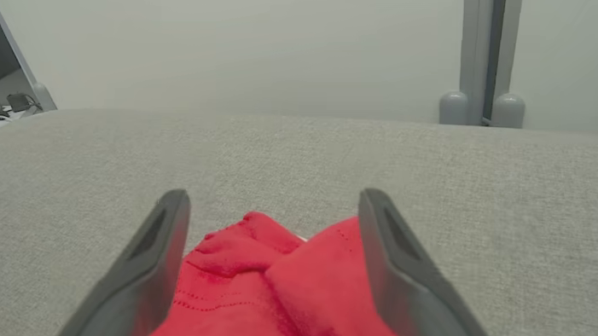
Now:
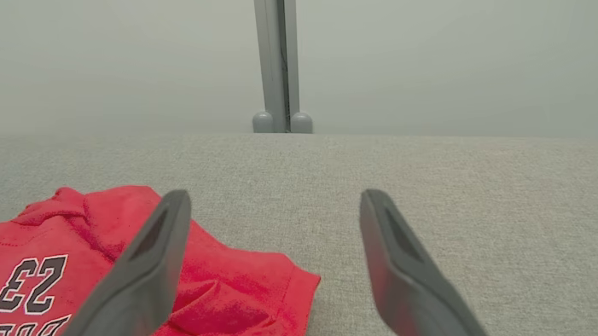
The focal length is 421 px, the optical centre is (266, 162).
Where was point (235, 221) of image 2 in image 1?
[535, 299]
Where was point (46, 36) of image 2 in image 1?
[207, 1]
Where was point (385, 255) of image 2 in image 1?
on the gripper
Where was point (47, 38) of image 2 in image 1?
[208, 4]
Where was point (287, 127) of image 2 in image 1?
[487, 113]
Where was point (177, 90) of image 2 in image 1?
[348, 63]
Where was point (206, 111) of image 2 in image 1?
[381, 89]
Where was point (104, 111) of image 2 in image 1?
[261, 85]
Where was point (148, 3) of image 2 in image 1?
out of view
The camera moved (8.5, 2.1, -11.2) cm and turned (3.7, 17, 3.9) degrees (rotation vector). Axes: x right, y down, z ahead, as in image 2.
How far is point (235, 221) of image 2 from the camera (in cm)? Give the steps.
Same point in image 1: (535, 299)
Lens distortion: small
With the camera's turn undone = (535, 299) rotated by (-3.7, -17, -3.9) degrees = (395, 297)
Disparity in x = 395 − 235 = 160 px
Pixels from centre = 395 − 266 = 129 px
Depth = (focal length × move right − pixels from centre × move ahead) / disparity = (421 × 8.5 − 129 × (-11.2)) / 160 = (3578.5 − (-1444.8)) / 160 = 5023.3 / 160 = 31.4 cm
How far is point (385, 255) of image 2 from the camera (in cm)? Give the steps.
Same point in image 1: it moves with the camera, so can't triangulate
Estimated depth ≈ 8.5 cm
